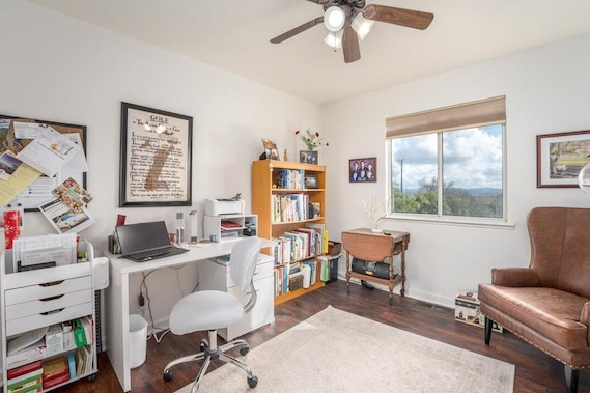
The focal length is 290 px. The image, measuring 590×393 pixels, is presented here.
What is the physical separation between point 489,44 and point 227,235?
2894 millimetres

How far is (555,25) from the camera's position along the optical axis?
6.80ft

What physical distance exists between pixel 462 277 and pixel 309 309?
1.60m

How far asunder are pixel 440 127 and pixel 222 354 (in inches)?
115

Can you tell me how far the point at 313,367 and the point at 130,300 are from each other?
5.10 ft

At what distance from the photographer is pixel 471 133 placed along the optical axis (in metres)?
2.90

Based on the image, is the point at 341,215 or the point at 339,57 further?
the point at 341,215

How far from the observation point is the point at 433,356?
2066 millimetres

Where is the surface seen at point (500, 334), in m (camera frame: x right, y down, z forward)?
(1.74, 1.17, 2.37)

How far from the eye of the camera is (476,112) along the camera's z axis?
278cm

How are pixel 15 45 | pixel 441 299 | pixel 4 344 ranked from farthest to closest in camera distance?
1. pixel 441 299
2. pixel 15 45
3. pixel 4 344

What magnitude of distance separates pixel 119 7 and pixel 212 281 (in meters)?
2.14

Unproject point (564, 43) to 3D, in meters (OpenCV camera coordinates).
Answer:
(2.25, -1.28, 2.29)

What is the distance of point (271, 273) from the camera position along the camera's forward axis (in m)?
2.60

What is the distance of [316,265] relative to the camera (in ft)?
11.6

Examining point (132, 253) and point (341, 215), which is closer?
point (132, 253)

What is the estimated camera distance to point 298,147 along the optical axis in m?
3.81

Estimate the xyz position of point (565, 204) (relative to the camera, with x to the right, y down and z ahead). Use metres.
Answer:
(2.28, 0.07, 2.33)

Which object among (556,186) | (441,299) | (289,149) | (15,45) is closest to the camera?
(15,45)

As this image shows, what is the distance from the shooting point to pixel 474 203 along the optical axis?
2.90 metres

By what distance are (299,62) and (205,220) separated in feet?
5.80

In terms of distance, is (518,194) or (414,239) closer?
(518,194)

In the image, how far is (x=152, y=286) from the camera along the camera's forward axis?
2498mm
